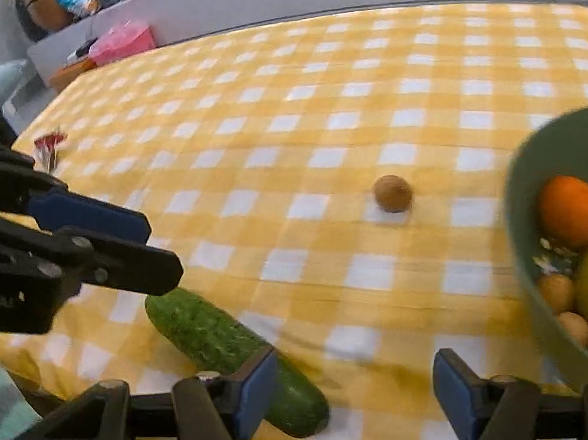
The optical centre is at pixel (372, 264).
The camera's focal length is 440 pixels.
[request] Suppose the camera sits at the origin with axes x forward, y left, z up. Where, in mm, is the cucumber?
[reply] (244, 89, -48)
